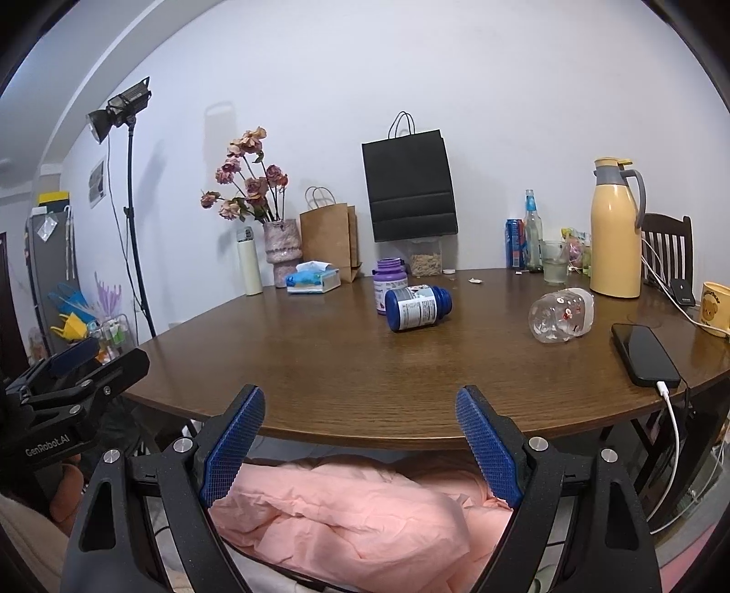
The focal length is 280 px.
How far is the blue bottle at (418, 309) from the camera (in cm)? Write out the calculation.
True span ≈ 6.5 cm
Opposite edges: (416, 285), (421, 327)
Apparent span = √((421 − 416)² + (327 − 285)²) = 42 px
Depth = focal length × true span ÷ apparent span = 280 × 6.5 ÷ 42 = 43.3 cm
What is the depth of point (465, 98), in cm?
71.2
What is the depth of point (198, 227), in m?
1.113
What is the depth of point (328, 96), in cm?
81.6
